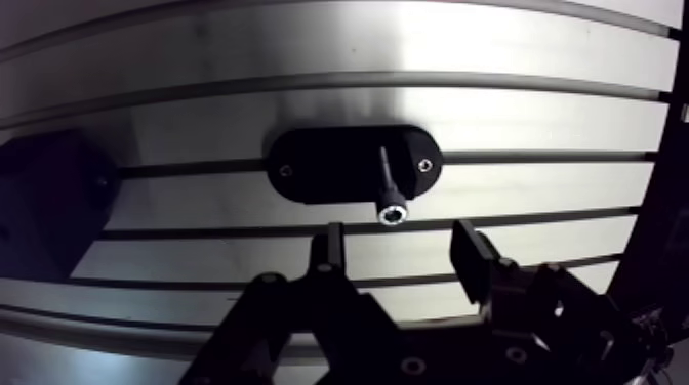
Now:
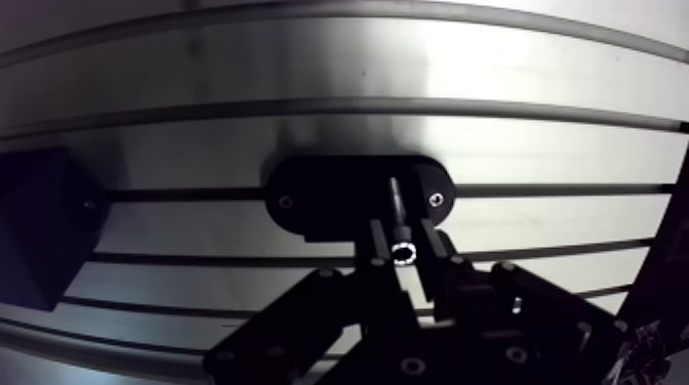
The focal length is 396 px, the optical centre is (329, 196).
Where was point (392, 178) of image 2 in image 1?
[382, 147]
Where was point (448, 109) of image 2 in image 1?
[433, 81]
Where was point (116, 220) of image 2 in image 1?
[126, 197]
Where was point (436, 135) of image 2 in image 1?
[423, 106]
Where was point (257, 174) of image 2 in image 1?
[259, 147]
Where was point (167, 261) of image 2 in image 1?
[174, 236]
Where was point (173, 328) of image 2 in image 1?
[180, 304]
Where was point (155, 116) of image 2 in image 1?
[164, 95]
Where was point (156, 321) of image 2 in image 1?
[163, 297]
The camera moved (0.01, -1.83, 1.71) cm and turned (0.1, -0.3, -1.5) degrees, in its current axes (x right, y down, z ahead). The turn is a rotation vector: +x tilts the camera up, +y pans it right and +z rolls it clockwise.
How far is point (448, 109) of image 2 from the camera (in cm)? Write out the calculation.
Match in image 1: (433, 81)
Lens distortion: too large to triangulate
Estimated depth ~ 20.0 cm
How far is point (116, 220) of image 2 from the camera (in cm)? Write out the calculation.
Match in image 1: (126, 197)
Lens distortion: too large to triangulate
Estimated depth ~ 23.1 cm
